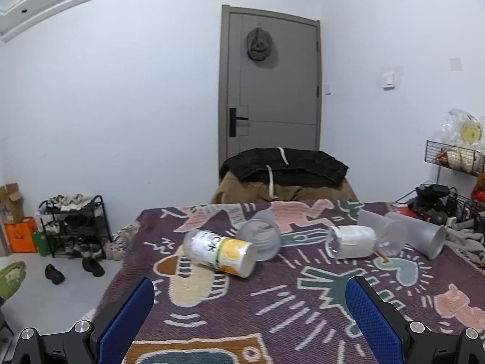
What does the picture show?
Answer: A room with several cups lying on a patterned cloth in front of a gripper, with a chair, a door and a shoe rack behind.
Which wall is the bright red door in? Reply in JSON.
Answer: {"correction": "the door is grey, not bright red", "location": "back wall"}
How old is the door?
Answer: Can't tell from the photo.
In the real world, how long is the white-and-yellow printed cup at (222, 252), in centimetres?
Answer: 14.1 cm.
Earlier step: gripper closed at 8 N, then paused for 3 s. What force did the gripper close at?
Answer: 8 N
